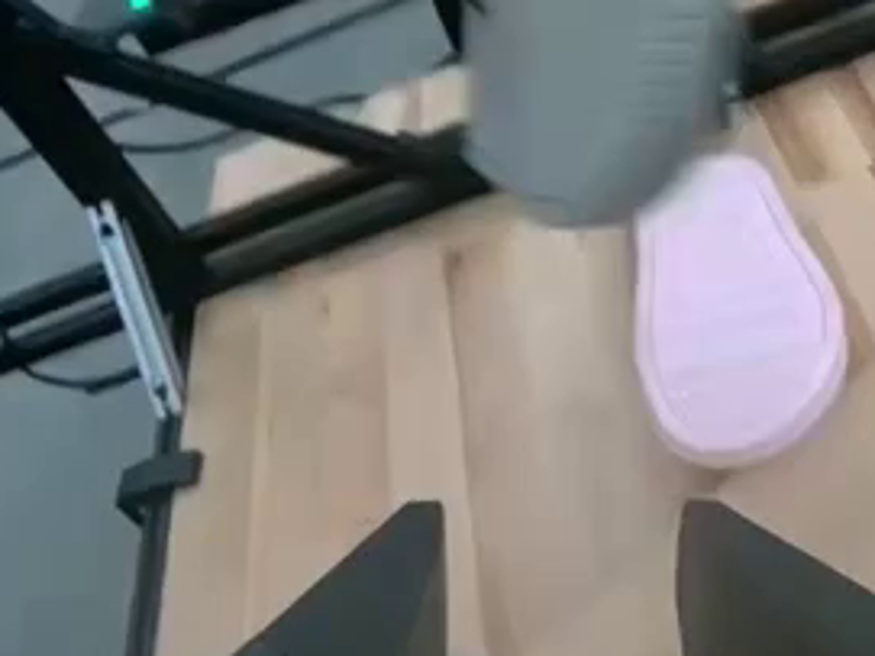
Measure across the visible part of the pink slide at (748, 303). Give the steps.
Physical size ≈ 9.7 cm
Edge pixels: (639, 340), (825, 278)
Apparent size = √((825 - 639)² + (340 - 278)²) = 196 px
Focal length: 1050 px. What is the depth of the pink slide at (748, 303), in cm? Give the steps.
Distance = focal length · physical size / apparent size = 1050 · 9.7 / 196 = 52.0 cm
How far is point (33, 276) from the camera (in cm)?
278.4
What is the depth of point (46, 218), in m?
2.962
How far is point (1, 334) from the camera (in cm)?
85.5
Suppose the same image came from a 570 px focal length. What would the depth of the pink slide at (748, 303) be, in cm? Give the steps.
Distance = focal length · physical size / apparent size = 570 · 9.7 / 196 = 28.2 cm
